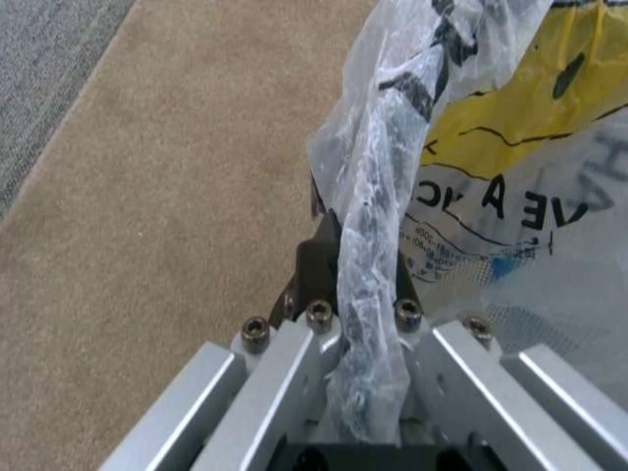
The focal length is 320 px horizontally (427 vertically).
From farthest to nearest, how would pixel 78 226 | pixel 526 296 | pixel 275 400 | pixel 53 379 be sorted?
pixel 78 226
pixel 53 379
pixel 526 296
pixel 275 400

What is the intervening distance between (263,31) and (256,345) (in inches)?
21.74

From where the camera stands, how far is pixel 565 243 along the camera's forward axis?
18.5 cm

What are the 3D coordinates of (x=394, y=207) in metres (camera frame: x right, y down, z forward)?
(0.026, -0.007, 0.103)

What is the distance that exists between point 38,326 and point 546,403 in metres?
0.443

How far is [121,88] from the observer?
1.515 feet

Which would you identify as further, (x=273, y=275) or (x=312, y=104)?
(x=312, y=104)

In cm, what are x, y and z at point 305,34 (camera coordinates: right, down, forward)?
(-1.7, -27.4, 56.8)

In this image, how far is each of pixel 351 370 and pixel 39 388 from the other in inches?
14.88

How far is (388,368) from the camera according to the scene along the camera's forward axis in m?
0.092

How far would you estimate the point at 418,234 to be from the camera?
236 millimetres

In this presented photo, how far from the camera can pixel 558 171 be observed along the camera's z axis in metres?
0.170

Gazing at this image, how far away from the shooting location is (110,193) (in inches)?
15.84

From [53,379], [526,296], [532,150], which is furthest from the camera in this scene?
[53,379]

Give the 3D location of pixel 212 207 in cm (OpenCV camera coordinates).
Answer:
(-13.6, -3.0, 42.0)

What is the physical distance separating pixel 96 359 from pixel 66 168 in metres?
0.199

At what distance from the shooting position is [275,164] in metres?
0.461

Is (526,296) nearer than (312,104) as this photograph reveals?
Yes

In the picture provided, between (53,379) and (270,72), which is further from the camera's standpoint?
(270,72)

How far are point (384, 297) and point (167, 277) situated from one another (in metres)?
0.345

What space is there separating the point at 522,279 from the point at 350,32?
1.634ft

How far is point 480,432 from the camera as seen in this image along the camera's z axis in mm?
71

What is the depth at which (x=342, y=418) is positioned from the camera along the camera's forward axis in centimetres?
9.4
